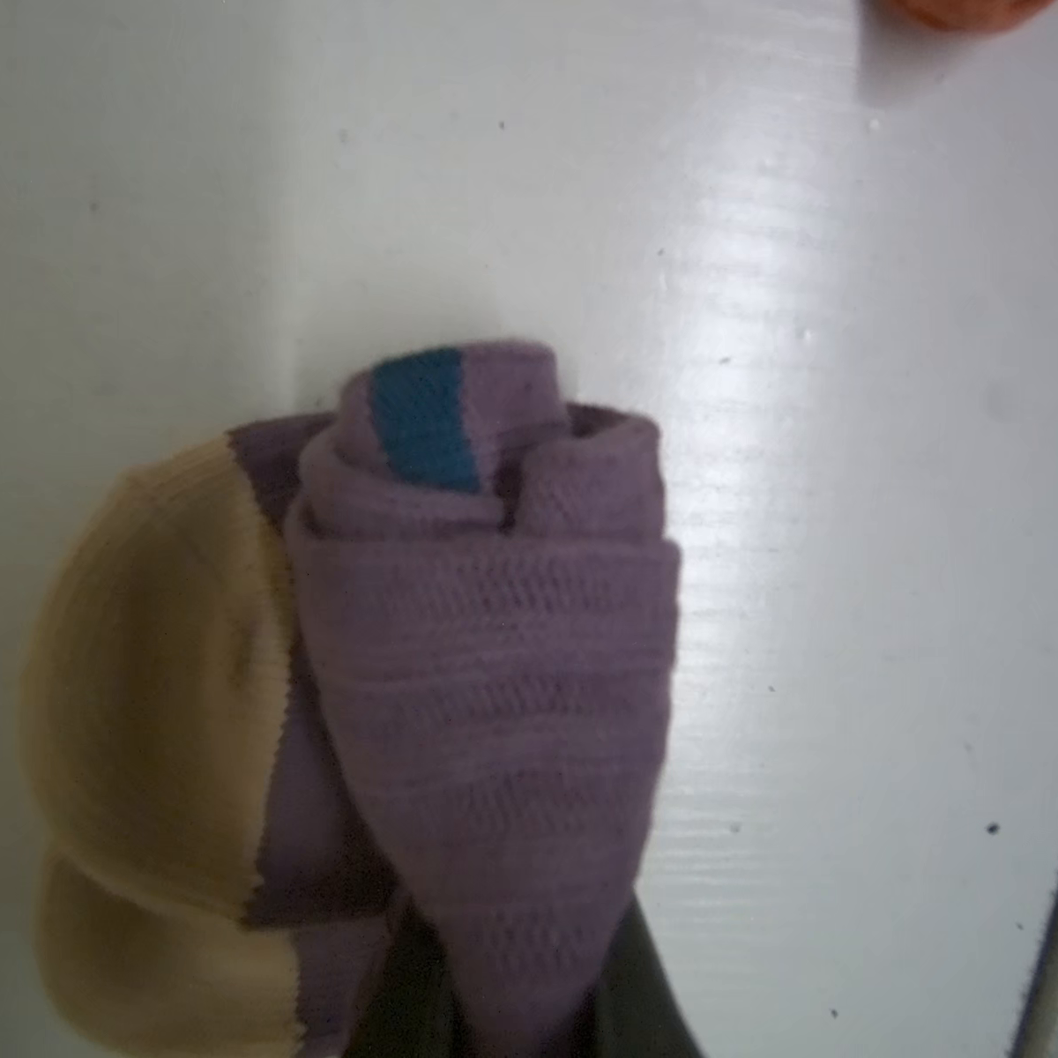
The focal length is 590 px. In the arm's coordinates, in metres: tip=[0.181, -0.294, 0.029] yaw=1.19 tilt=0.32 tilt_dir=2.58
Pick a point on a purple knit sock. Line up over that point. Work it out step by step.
Purple knit sock: pixel (510, 835)
Going straight down, the gripper lands at: (512, 791)
Error right in the image ≈ -0.002 m
Error up in the image ≈ 0.025 m (as if seen from straight overhead; perspective puts the point's pixel below the landing spot)
Image right, in the arm's axes = (cos(yaw), sin(yaw)) = (cos(1.19), sin(1.19)) = (0.372, 0.928)
Image up, in the arm's axes = (-sin(yaw), cos(yaw)) = (-0.928, 0.372)
Move = error right × image right + error up × image up = -0.002 × (0.372, 0.928) + 0.025 × (-0.928, 0.372) = (-0.024, 0.007) m
Target = tip + move = (0.181, -0.294) + (-0.024, 0.007) = (0.157, -0.287) m
Distance to move = √((-0.024)² + 0.007²) = 0.025 m
Lined up to begin with (within 0.02 m)? 0.025 ≥ 0.02, so no
